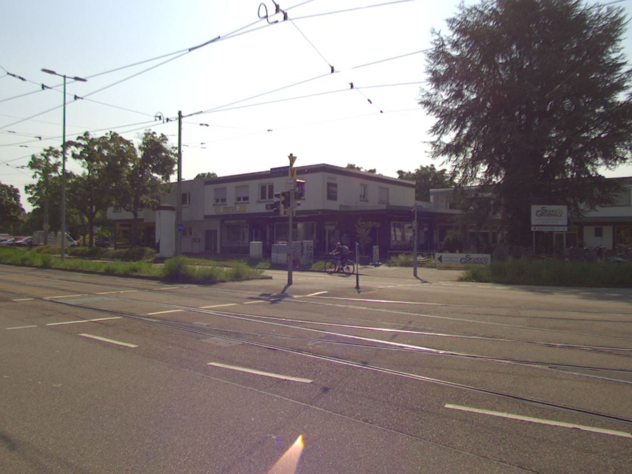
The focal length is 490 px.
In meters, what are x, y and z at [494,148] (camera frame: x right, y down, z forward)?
(10.61, -5.15, 29.43)

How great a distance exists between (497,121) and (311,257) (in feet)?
54.2

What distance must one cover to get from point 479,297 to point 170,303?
8.74 metres

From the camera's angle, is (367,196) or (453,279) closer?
(453,279)

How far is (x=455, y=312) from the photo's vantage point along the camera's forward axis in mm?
11287

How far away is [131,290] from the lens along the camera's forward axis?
15352 mm

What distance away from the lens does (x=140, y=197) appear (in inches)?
1621

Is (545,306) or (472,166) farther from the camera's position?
(472,166)

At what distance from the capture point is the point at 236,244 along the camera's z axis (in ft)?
145

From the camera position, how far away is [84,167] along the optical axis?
129ft

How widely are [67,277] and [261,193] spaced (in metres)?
22.0

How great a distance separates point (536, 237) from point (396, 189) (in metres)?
13.9

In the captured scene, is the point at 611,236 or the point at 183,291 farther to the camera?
the point at 611,236

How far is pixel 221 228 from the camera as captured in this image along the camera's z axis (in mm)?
45595

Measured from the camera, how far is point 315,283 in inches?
752

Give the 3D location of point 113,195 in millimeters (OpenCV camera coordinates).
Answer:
(-16303, -3280, 38405)

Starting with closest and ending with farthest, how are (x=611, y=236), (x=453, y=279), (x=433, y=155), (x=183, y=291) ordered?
(x=183, y=291), (x=453, y=279), (x=433, y=155), (x=611, y=236)

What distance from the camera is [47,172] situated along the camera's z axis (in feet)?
137

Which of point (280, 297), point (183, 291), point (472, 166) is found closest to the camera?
point (280, 297)

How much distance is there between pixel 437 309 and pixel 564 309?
10.2 feet

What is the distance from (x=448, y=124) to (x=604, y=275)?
50.0ft

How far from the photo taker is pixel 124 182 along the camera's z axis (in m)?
39.8

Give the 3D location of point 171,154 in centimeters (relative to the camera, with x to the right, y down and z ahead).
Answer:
(-1217, -673, 4024)
